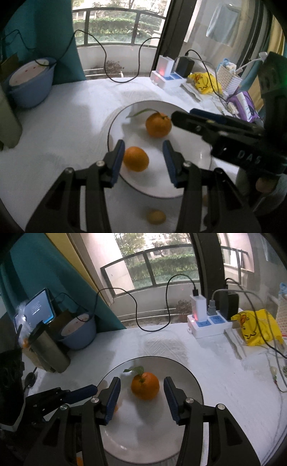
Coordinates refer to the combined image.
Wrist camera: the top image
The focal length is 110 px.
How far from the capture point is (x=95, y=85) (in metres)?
0.266

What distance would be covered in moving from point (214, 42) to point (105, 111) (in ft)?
6.060

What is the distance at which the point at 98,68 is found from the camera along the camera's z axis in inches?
60.07

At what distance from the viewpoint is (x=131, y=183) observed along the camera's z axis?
0.371 feet

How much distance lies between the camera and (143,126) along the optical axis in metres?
0.198

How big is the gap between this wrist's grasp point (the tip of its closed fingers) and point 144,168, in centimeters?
3.3

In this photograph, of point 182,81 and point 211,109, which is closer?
point 211,109

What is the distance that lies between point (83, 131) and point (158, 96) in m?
0.201

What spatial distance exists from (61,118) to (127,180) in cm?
17.2

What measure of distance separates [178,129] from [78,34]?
5.974 ft

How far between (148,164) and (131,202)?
0.205ft

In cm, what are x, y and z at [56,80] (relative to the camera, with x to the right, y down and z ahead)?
(-23.9, -9.9, 22.3)

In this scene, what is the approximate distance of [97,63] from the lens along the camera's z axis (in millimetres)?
1452

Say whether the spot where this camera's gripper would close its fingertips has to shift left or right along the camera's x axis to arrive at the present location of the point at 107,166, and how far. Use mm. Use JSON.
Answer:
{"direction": "left", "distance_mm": 27}

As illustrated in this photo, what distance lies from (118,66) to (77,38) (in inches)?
32.93

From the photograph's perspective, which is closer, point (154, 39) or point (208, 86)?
point (208, 86)

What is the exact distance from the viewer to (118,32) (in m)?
1.341

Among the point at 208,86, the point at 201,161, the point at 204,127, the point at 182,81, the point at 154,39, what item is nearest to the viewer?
the point at 204,127

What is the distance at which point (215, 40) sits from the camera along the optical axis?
1062mm

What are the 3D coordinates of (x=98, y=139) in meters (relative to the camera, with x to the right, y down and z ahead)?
(-0.073, 0.040, 0.169)

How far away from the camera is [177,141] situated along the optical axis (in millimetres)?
192

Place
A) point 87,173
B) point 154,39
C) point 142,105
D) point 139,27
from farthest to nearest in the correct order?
point 154,39, point 139,27, point 142,105, point 87,173

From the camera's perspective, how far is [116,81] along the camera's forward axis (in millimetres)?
286

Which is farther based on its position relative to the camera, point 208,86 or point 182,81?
point 182,81

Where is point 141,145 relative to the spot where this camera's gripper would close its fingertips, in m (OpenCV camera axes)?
(-0.001, 0.013, 0.043)

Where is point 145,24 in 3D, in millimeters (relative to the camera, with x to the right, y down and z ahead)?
(55, -1525, 1373)

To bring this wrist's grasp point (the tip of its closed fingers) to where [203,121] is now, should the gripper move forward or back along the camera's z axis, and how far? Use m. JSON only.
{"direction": "back", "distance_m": 0.030}
